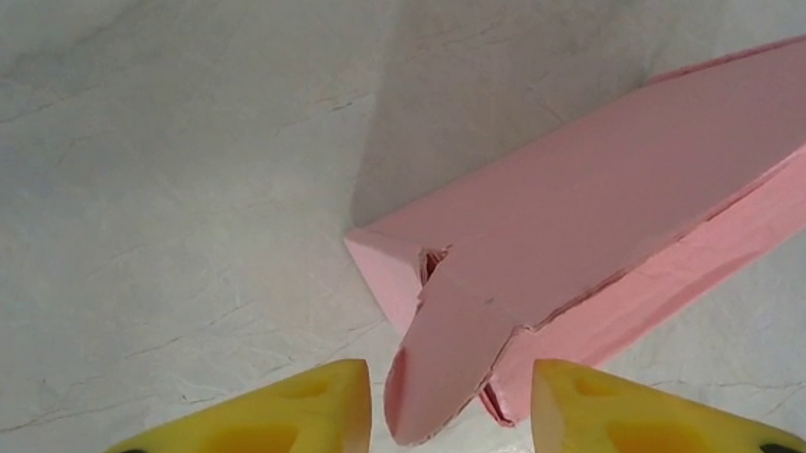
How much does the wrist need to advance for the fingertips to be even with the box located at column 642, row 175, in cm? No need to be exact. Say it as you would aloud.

Four centimetres

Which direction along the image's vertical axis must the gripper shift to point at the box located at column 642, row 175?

Up

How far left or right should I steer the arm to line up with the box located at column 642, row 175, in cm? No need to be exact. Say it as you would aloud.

Right four centimetres

